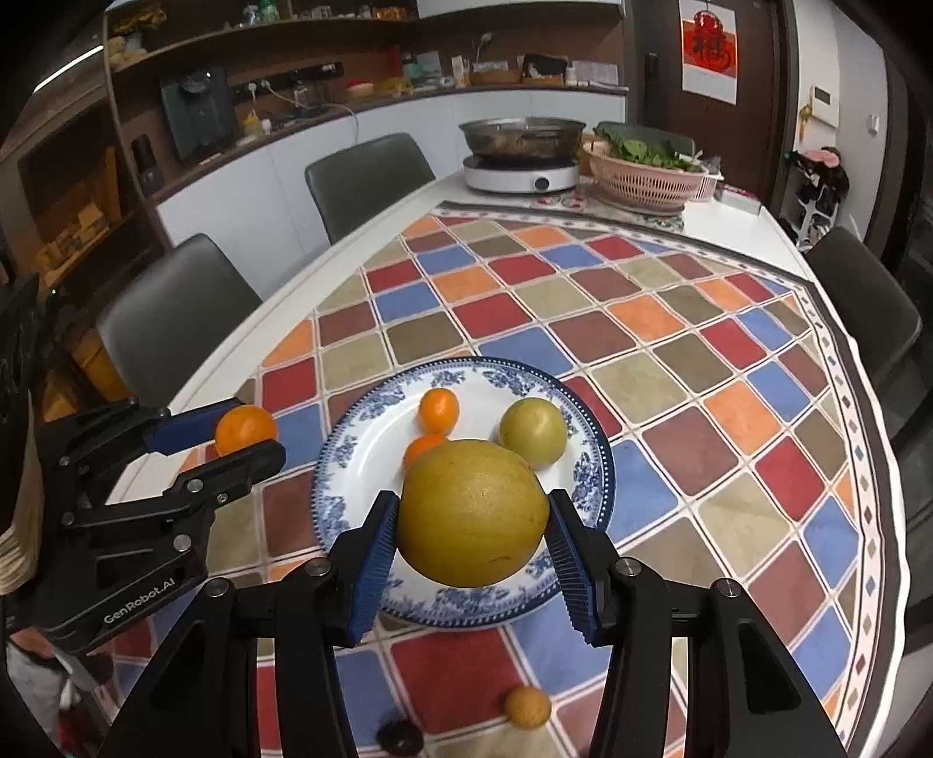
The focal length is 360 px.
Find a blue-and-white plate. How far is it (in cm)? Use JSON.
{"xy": [361, 456], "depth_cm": 26.9}
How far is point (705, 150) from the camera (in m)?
1.352
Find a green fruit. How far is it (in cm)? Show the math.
Pixel: (532, 427)
Edge pixels: (507, 409), (563, 451)
Size in the image = √((563 − 507)² + (451 − 409)²) = 70 px
Real size ≈ 4.7 cm
Distance = focal length × real size / size in the image = 360 × 4.7 / 70 = 24.2 cm
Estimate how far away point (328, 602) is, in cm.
6.6
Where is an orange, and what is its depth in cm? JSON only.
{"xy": [244, 424], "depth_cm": 14.3}
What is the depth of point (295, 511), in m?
0.249
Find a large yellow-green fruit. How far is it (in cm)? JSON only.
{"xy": [474, 511], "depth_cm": 9.8}
